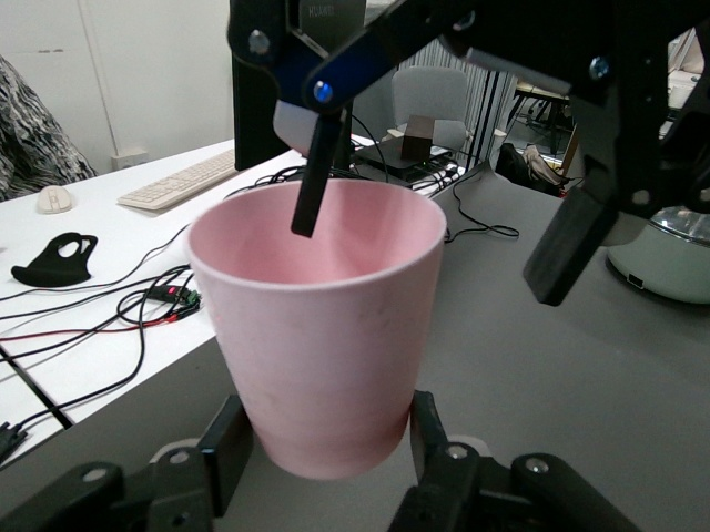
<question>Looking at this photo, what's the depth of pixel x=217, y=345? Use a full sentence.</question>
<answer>Pixel x=217, y=345 is at a depth of 64.5 centimeters.</answer>
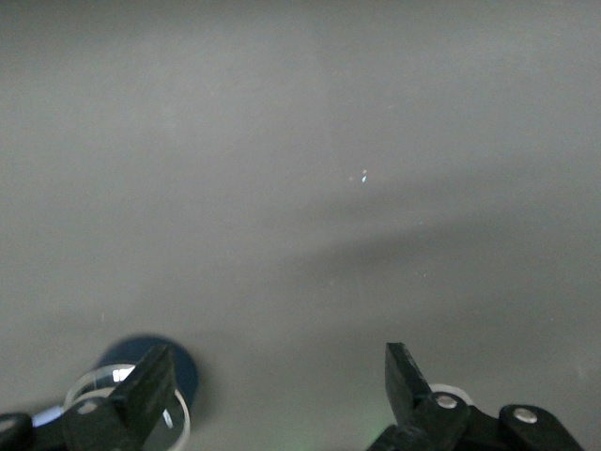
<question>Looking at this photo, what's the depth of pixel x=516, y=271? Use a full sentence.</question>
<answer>Pixel x=516, y=271 is at a depth of 58.1 centimeters.</answer>
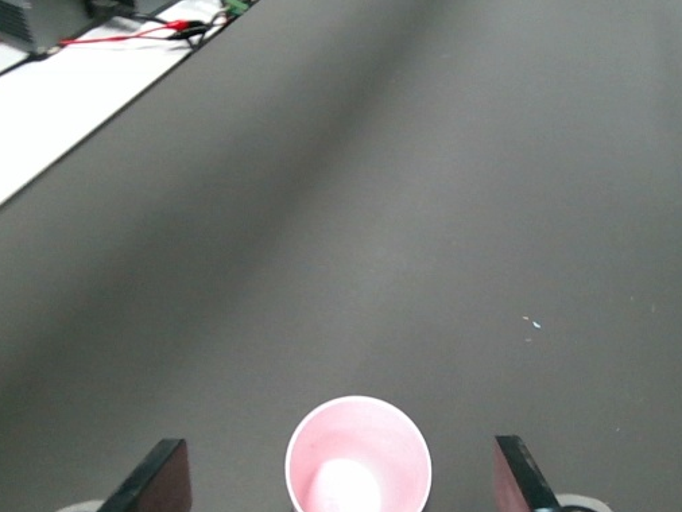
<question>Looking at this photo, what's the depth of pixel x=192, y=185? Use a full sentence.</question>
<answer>Pixel x=192, y=185 is at a depth of 48.4 centimeters.</answer>
